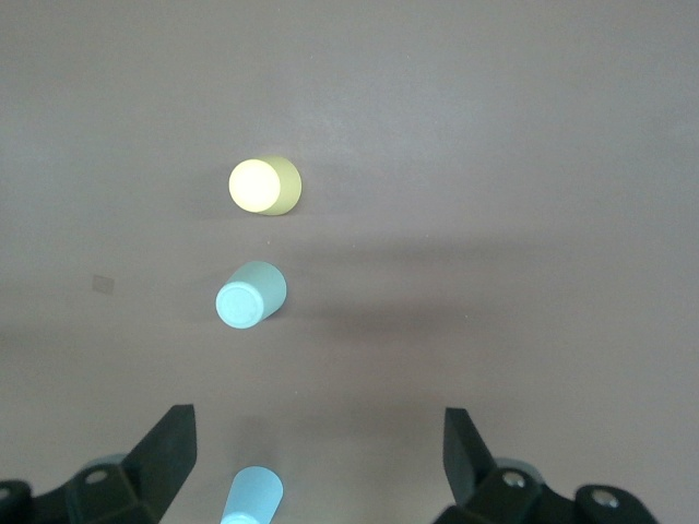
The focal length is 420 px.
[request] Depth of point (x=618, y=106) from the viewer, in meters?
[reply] 0.499 meters.
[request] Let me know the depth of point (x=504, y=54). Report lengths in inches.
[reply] 19.5 inches.
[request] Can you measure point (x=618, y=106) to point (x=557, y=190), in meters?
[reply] 0.118 meters.
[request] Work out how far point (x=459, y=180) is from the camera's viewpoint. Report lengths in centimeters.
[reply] 52.5 centimeters.
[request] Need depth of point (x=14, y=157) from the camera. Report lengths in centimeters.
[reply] 54.9 centimeters.
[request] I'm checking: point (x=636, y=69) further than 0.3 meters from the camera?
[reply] Yep.
